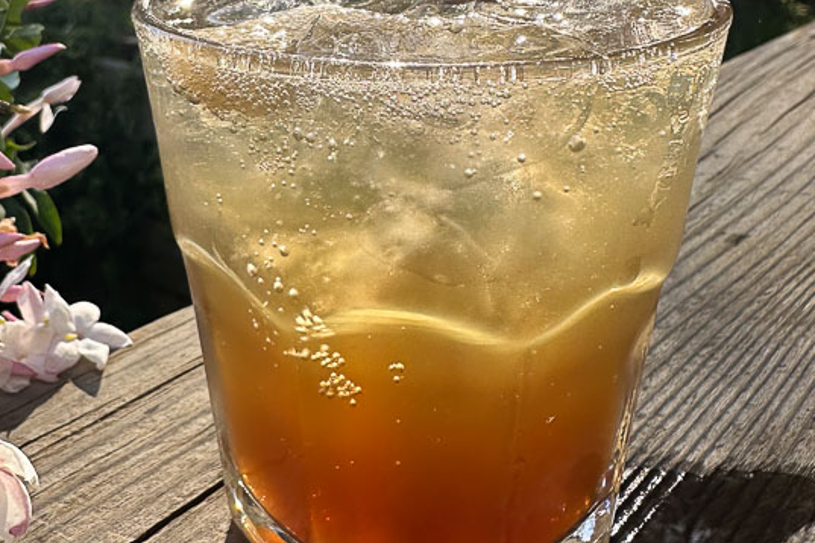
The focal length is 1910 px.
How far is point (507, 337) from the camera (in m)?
0.280
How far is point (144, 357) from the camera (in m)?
0.373
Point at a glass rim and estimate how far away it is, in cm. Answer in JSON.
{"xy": [424, 67], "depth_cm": 26.1}
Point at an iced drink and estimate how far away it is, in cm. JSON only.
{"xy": [428, 249], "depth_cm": 27.5}
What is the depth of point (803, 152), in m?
0.468
